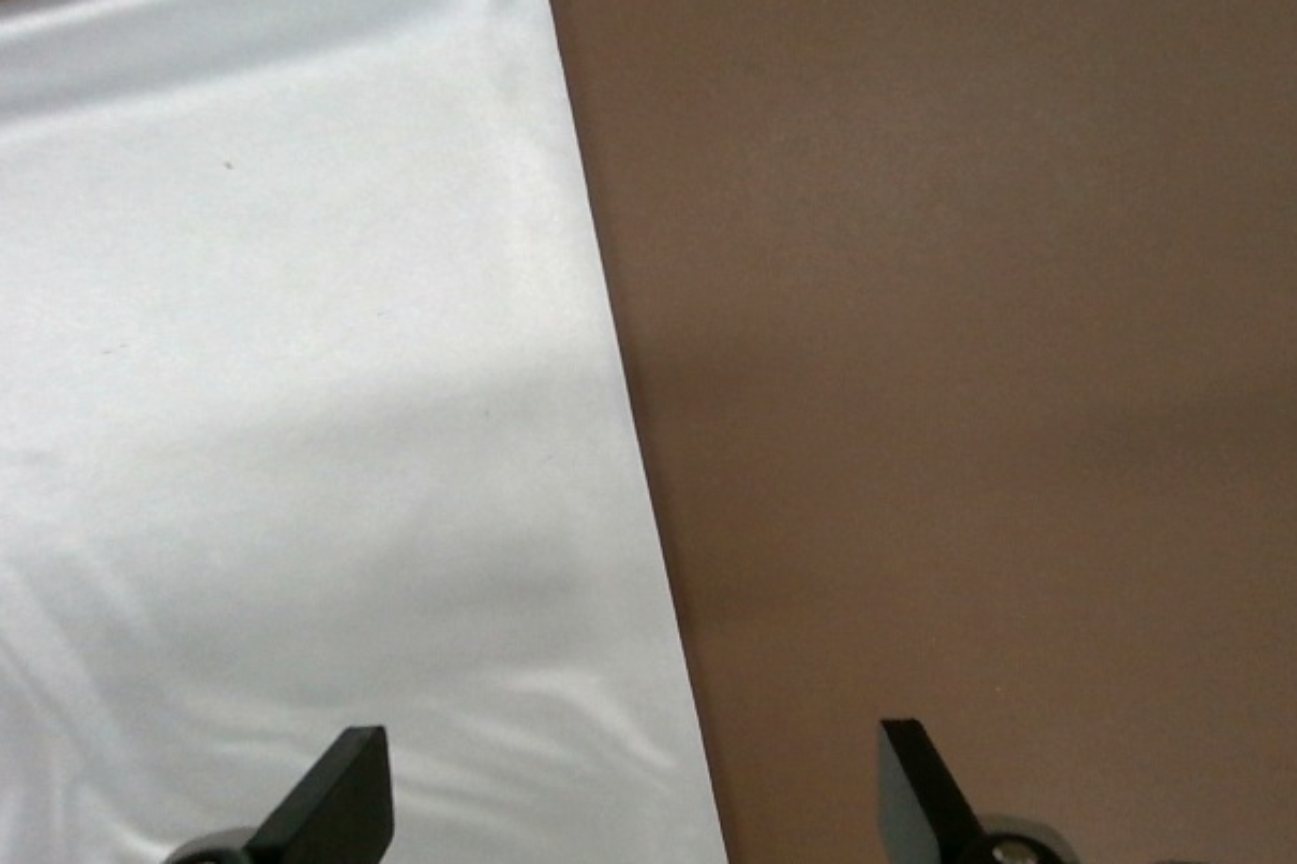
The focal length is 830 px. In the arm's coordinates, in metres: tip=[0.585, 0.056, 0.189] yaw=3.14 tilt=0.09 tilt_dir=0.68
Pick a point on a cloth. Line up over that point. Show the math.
Cloth: at (322, 474)
Going straight down, the gripper lands at: (692, 493)
Error right in the image ≈ -0.161 m
Error up in the image ≈ 0.008 m
Image right, in the arm's axes = (cos(yaw), sin(yaw)) = (cos(3.14), sin(3.14)) = (-1.000, 0.002)
Image up, in the arm's axes = (-sin(yaw), cos(yaw)) = (-0.002, -1.000)
Move = error right * image right + error up * image up = -0.161 * (-1.000, 0.002) + 0.008 * (-0.002, -1.000) = (0.161, -0.008) m
New position = tip + move = (0.585, 0.056) + (0.161, -0.008) = (0.746, 0.048) m
Length of the move = sqrt(0.161^2 + (-0.008)^2) = 0.161 m
Already lined up (within 0.02 m)? 0.161 >= 0.02, so no
